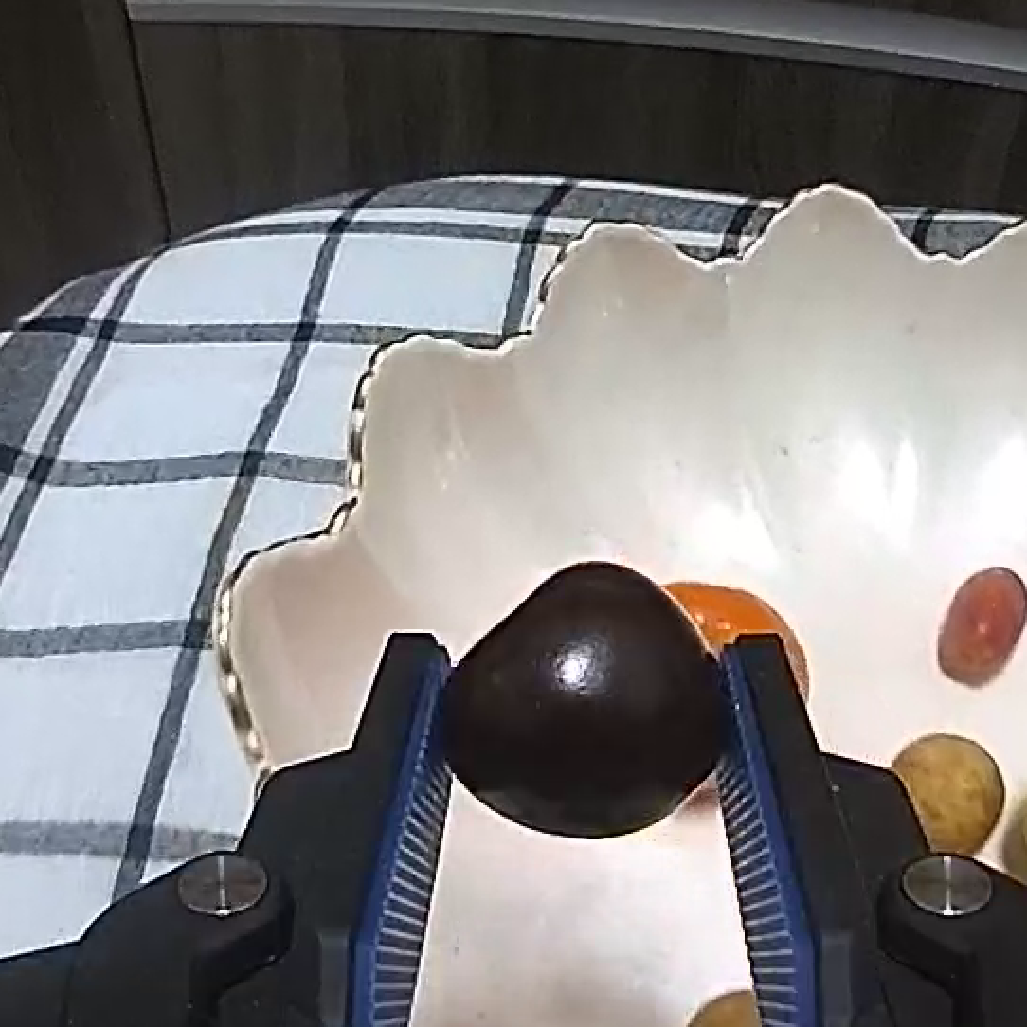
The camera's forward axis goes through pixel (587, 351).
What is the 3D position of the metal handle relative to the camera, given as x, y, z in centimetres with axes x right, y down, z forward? (1.3, -20.3, 64.2)
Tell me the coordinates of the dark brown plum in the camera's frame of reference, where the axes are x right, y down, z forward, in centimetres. (0.0, 3.3, 10.5)
